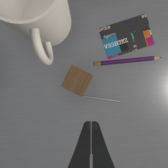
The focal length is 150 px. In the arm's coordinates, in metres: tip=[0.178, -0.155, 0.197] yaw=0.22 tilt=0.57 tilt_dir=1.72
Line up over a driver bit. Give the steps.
Driver bit: at (99, 98)
Going straight down, the gripper lands at: (88, 104)
Gap right in the image ≈ 0.019 m
Gap up in the image ≈ 0.009 m
Image right, in the arm's axes = (cos(yaw), sin(yaw)) = (cos(0.22), sin(0.22)) = (0.976, 0.218)
Image up, in the arm's axes = (-sin(yaw), cos(yaw)) = (-0.218, 0.976)
Move = gap right * image right + gap up * image up = 0.019 * (0.976, 0.218) + 0.009 * (-0.218, 0.976) = (0.017, 0.013) m
Goal = tip + move = (0.178, -0.155) + (0.017, 0.013) = (0.195, -0.142) m
Length of the move = sqrt(0.017^2 + 0.013^2) = 0.021 m
Lined up before the move (within 0.02 m)? 0.021 >= 0.02, so no
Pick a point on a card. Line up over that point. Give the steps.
Card: at (126, 36)
Going straight down, the gripper lands at: (88, 104)
Gap right in the image ≈ 0.065 m
Gap up in the image ≈ 0.116 m
Image right, in the arm's axes = (cos(yaw), sin(yaw)) = (cos(0.22), sin(0.22)) = (0.976, 0.218)
Image up, in the arm's axes = (-sin(yaw), cos(yaw)) = (-0.218, 0.976)
Move = gap right * image right + gap up * image up = 0.065 * (0.976, 0.218) + 0.116 * (-0.218, 0.976) = (0.038, 0.127) m
Goal = tip + move = (0.178, -0.155) + (0.038, 0.127) = (0.216, -0.028) m
Length of the move = sqrt(0.038^2 + 0.127^2) = 0.133 m
Lined up before the move (within 0.02 m)? 0.133 >= 0.02, so no
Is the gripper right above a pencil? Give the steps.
Pencil: at (125, 60)
Going straight down, the gripper lands at: (88, 104)
Gap right in the image ≈ 0.062 m
Gap up in the image ≈ 0.073 m
Image right, in the arm's axes = (cos(yaw), sin(yaw)) = (cos(0.22), sin(0.22)) = (0.976, 0.218)
Image up, in the arm's axes = (-sin(yaw), cos(yaw)) = (-0.218, 0.976)
Move = gap right * image right + gap up * image up = 0.062 * (0.976, 0.218) + 0.073 * (-0.218, 0.976) = (0.045, 0.085) m
Goal = tip + move = (0.178, -0.155) + (0.045, 0.085) = (0.223, -0.070) m
Length of the move = sqrt(0.045^2 + 0.085^2) = 0.096 m
Lined up (within 0.02 m)? 0.096 >= 0.02, so no
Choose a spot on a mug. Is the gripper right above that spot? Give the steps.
Mug: at (46, 23)
Going straight down, the gripper lands at: (88, 104)
Gap right in the image ≈ -0.048 m
Gap up in the image ≈ 0.102 m
Image right, in the arm's axes = (cos(yaw), sin(yaw)) = (cos(0.22), sin(0.22)) = (0.976, 0.218)
Image up, in the arm's axes = (-sin(yaw), cos(yaw)) = (-0.218, 0.976)
Move = gap right * image right + gap up * image up = -0.048 * (0.976, 0.218) + 0.102 * (-0.218, 0.976) = (-0.069, 0.089) m
Goal = tip + move = (0.178, -0.155) + (-0.069, 0.089) = (0.109, -0.066) m
Length of the move = sqrt((-0.069)^2 + 0.089^2) = 0.113 m
Lined up (within 0.02 m)? 0.113 >= 0.02, so no
